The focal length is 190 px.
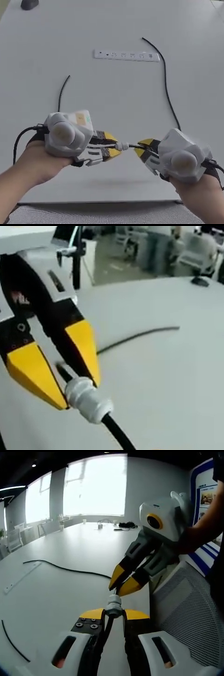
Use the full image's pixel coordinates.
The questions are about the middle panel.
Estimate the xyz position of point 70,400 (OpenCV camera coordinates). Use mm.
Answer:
(-26, 37, 112)

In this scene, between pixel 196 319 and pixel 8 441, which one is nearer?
pixel 8 441

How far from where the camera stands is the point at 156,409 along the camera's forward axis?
28.0cm

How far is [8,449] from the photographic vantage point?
206mm

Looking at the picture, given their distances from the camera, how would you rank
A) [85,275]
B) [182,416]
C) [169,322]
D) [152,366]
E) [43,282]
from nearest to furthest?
[43,282] < [182,416] < [152,366] < [169,322] < [85,275]

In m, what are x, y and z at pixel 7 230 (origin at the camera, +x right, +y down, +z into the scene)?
(-0.070, -0.072, 0.101)

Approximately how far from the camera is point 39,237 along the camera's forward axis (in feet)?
0.425

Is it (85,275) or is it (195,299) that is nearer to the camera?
(195,299)

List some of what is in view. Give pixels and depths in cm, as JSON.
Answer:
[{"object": "gland", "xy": [86, 396], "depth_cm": 11.0}]

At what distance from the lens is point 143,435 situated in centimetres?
24.2

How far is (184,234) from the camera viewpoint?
271.0 cm

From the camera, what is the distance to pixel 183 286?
0.816 m

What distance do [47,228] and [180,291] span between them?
71.7cm

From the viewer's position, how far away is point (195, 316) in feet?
1.878

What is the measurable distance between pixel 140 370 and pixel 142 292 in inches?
16.17

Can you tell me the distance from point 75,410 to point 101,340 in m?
0.183

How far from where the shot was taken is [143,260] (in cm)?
352.6

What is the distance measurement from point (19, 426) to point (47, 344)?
0.644ft
